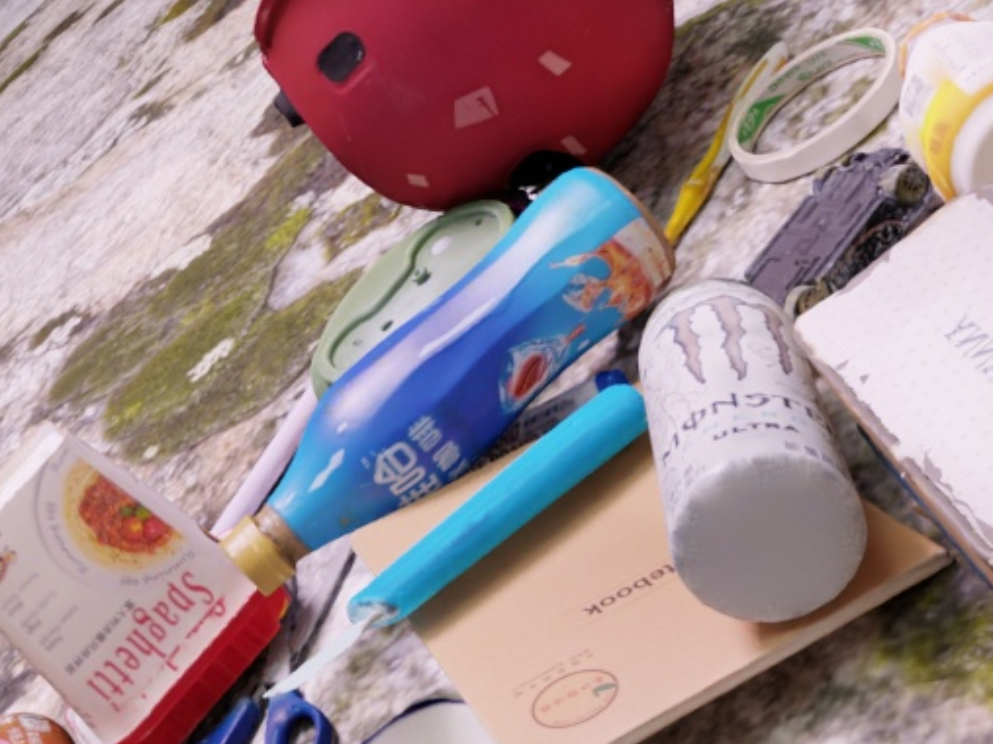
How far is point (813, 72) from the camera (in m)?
0.792
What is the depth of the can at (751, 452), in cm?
58.7
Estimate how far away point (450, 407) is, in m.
0.706
